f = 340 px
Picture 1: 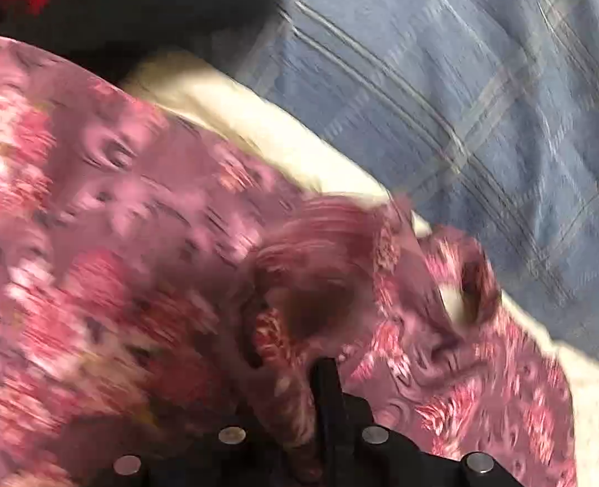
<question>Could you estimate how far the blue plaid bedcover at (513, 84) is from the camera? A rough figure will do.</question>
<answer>about 198 mm</answer>
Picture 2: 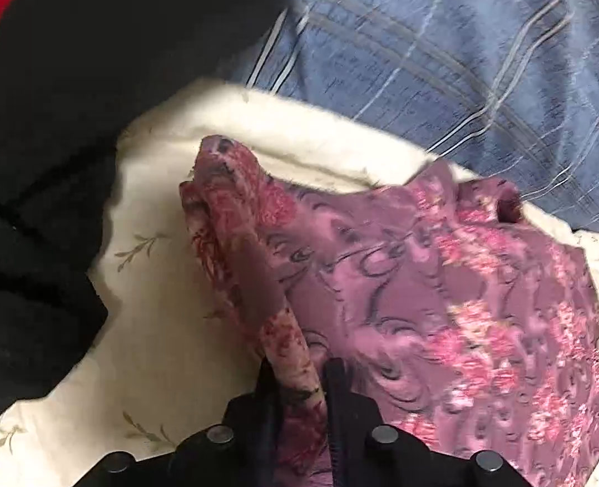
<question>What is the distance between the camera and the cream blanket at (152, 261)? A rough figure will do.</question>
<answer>about 134 mm</answer>
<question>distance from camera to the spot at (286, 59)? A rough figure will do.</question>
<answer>about 184 mm</answer>
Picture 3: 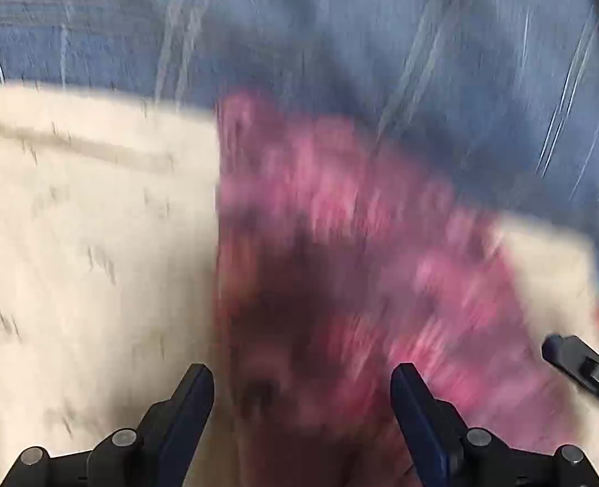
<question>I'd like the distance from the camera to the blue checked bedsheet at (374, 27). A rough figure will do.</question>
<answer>about 201 mm</answer>
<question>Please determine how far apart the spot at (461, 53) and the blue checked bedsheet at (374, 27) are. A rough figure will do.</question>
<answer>about 73 mm</answer>
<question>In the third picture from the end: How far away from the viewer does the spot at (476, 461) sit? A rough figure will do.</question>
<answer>about 62 mm</answer>
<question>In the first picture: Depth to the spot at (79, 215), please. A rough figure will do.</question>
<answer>about 115 mm</answer>
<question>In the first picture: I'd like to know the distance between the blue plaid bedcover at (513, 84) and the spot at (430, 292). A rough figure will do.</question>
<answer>about 173 mm</answer>
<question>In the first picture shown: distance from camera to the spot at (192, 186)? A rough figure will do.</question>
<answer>about 151 mm</answer>
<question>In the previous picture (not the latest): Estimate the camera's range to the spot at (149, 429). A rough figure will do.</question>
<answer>about 112 mm</answer>
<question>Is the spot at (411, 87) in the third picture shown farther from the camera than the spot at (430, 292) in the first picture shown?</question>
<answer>yep</answer>
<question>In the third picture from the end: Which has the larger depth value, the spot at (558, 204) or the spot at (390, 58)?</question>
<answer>the spot at (558, 204)</answer>
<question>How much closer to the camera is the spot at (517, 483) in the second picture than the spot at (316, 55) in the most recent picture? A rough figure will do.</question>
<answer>162 mm</answer>
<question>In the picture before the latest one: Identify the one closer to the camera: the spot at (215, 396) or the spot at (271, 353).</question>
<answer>the spot at (271, 353)</answer>
